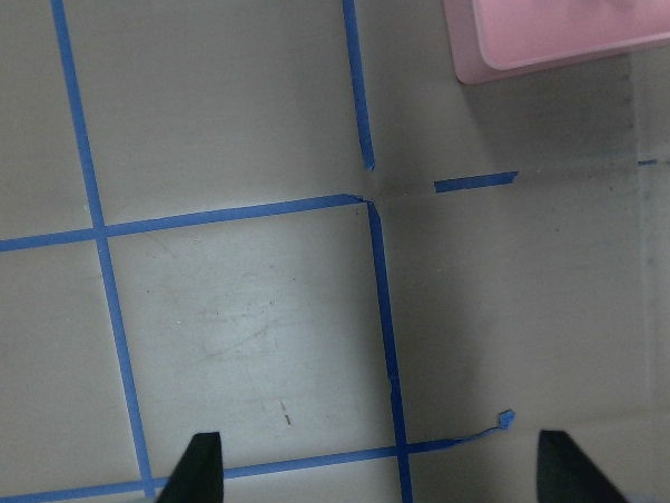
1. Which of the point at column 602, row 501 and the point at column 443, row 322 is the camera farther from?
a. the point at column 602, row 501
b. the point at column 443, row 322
b
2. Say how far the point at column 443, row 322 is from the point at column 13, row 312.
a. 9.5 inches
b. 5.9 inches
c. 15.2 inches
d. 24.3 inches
c
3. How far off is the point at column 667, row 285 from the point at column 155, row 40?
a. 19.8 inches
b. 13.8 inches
a
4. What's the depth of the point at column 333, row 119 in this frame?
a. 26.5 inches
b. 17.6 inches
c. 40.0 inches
b
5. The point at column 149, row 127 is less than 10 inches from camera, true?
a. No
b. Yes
a
